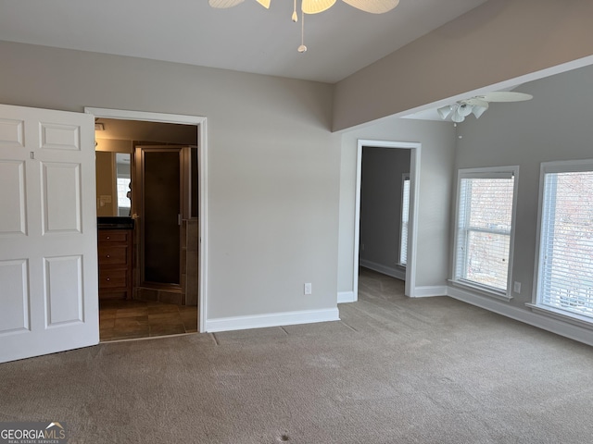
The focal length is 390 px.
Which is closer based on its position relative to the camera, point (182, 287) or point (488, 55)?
point (488, 55)

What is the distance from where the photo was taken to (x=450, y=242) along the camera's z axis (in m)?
5.41

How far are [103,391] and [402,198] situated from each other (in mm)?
5172

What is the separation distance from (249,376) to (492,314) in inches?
122

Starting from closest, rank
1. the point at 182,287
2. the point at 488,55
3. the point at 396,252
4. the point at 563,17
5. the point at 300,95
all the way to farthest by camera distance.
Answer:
the point at 563,17 → the point at 488,55 → the point at 300,95 → the point at 182,287 → the point at 396,252

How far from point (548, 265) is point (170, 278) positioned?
4362 mm

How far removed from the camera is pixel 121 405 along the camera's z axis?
96.9 inches

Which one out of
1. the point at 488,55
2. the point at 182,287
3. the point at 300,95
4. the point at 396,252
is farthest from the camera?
the point at 396,252

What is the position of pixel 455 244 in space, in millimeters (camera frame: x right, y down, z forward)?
(2169, 310, 5320)

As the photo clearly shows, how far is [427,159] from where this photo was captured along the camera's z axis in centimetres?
521

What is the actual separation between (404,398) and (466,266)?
3.06 m

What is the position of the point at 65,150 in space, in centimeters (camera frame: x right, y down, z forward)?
(-186, -58, 314)

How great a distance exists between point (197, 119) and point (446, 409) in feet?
10.1

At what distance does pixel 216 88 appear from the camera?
369cm

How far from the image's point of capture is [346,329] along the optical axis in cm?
395

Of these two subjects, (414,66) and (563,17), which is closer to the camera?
(563,17)

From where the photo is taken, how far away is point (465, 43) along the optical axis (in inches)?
96.5

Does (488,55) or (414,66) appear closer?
(488,55)

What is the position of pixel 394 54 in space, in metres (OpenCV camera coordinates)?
(0.78, -1.35, 3.12)

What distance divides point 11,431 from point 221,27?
2.82m

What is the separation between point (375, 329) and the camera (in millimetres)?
3969

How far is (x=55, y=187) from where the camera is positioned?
3121 millimetres

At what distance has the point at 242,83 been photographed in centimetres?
377
